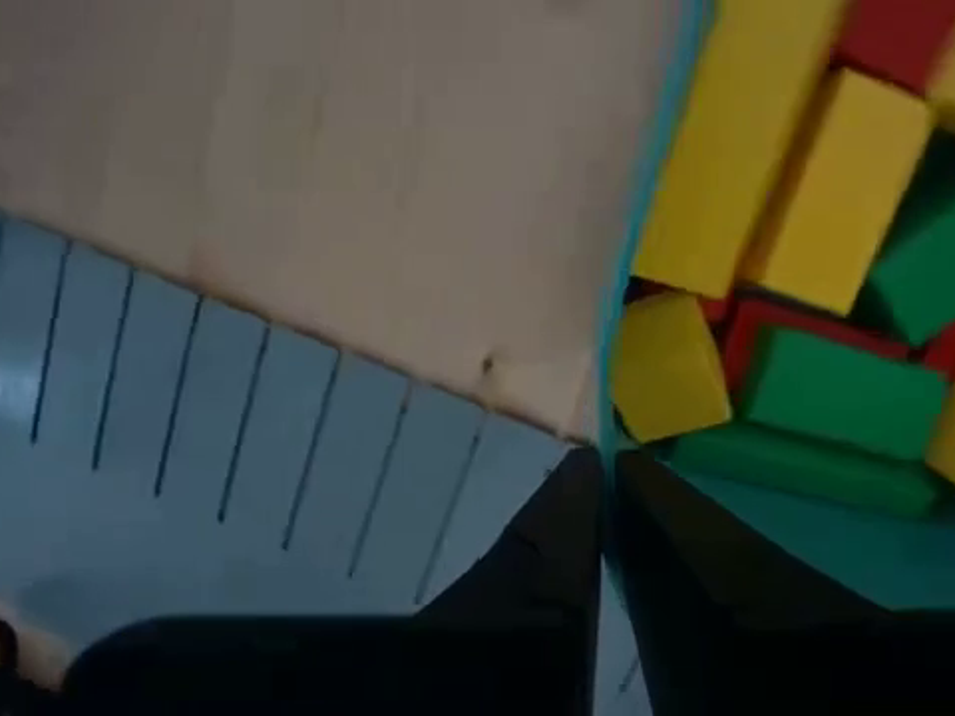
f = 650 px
gripper pushed 20 centimetres where it points... still short of the blocks at <862, 259>? Reply YES or NO. -> NO.
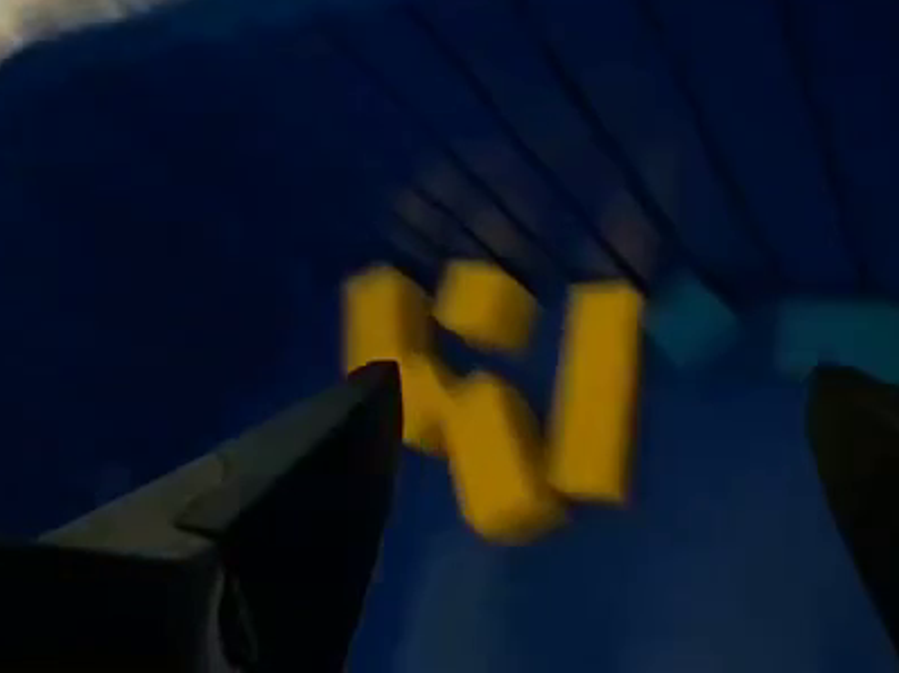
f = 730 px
gripper pushed 7.6 centimetres where it points... still short of the yellow blocks at <509, 403>? Reply YES or NO. -> YES.
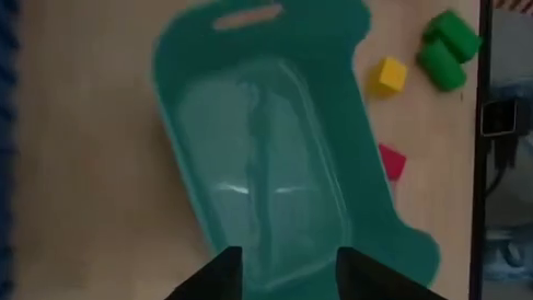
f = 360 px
gripper pushed 50 centimetres where it points... still short of the teal tray at <267, 164>? Reply YES or NO. -> NO.
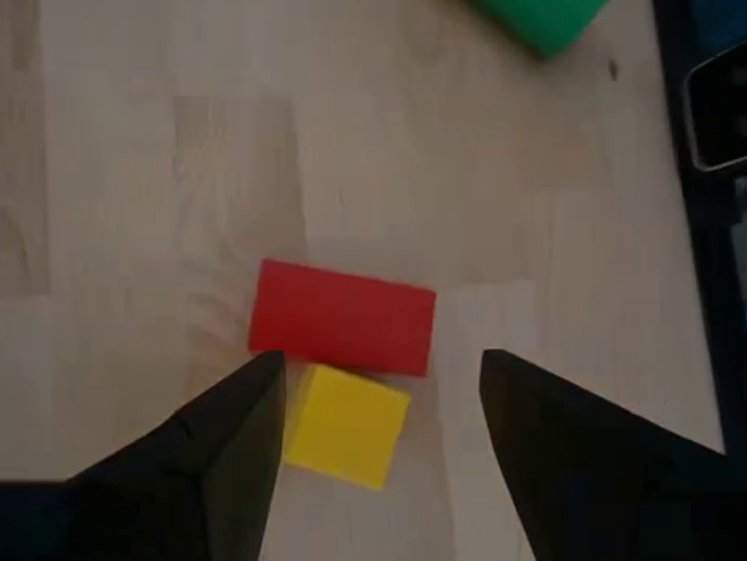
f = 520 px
gripper pushed 3 centimetres where it points... still short of the red block at <343, 317>? Reply YES or NO. -> YES.
